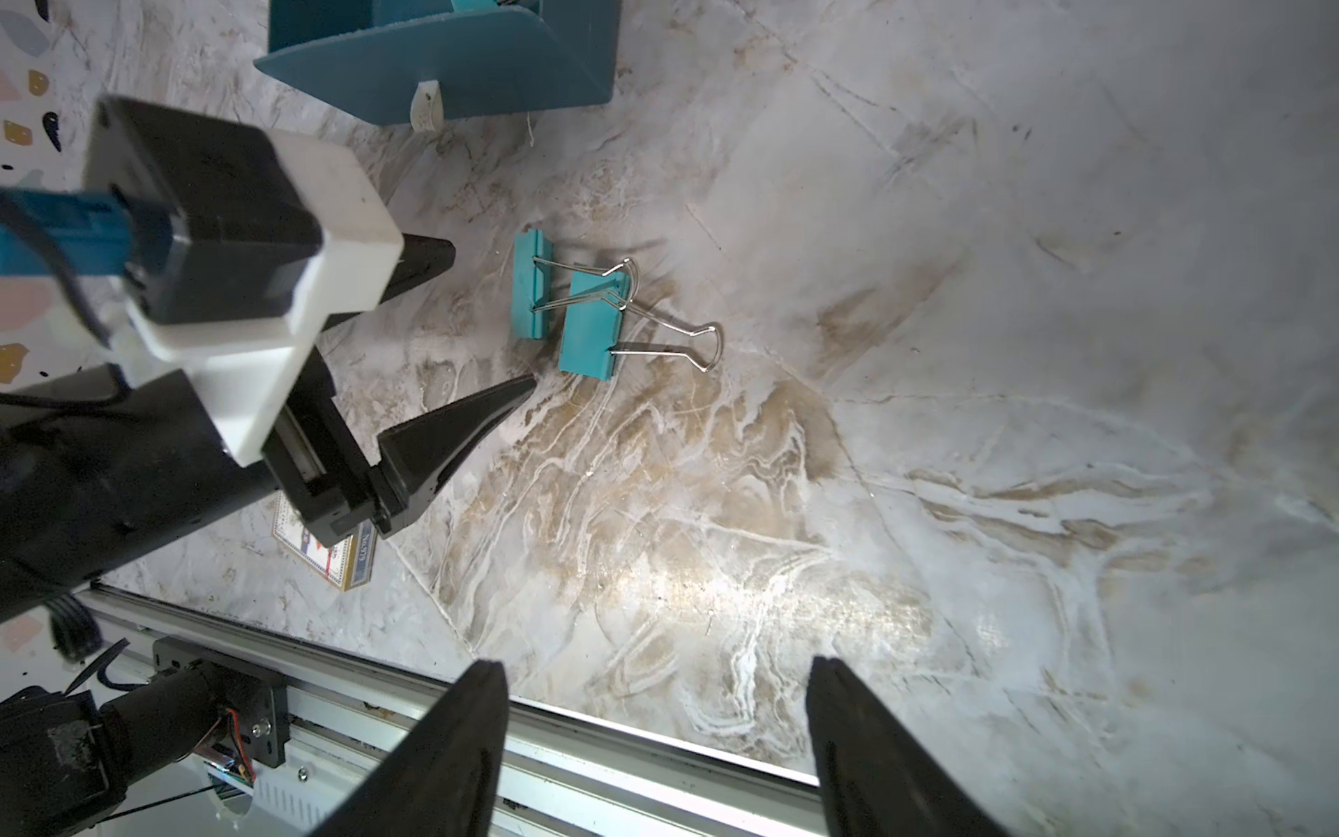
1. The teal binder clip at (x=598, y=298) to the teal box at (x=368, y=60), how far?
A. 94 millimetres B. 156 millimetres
B.
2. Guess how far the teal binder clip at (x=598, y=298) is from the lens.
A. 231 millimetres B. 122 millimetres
A.
